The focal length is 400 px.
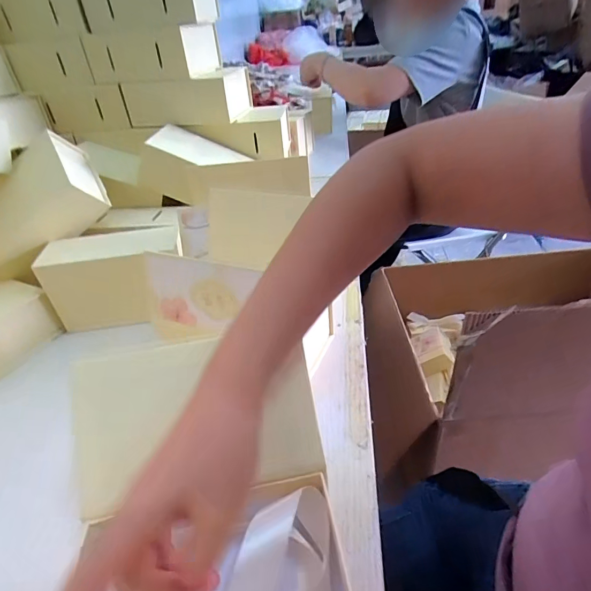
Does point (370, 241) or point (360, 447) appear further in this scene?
point (360, 447)

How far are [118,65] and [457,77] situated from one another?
79.6cm

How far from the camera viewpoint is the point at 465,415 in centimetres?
70.4

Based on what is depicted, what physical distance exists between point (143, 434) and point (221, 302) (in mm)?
133

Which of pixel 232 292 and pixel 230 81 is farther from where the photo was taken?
pixel 230 81

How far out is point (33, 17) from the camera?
56.6 centimetres

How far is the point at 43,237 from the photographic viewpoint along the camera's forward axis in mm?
493

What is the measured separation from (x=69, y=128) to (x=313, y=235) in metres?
0.539

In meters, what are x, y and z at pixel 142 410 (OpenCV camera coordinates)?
(-0.107, 0.080, 0.278)

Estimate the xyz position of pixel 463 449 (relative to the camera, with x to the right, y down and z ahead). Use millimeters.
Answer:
(300, 274, 713)

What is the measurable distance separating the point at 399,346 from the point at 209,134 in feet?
1.521

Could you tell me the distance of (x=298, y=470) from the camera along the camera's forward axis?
0.267m

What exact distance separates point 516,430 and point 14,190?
0.842 metres

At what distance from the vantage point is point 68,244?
462mm

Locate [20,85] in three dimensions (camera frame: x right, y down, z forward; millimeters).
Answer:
(-420, -320, 610)

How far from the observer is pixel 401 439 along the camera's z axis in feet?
2.400

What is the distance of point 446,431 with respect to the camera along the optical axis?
2.341ft

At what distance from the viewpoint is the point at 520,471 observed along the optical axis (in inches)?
27.45

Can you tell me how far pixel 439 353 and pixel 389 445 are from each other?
39.8 centimetres

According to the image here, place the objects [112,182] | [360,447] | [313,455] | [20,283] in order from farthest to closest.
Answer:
1. [112,182]
2. [20,283]
3. [360,447]
4. [313,455]

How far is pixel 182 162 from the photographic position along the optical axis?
1.658 feet

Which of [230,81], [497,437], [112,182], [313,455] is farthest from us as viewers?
[497,437]

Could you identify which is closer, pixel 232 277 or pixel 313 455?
pixel 313 455
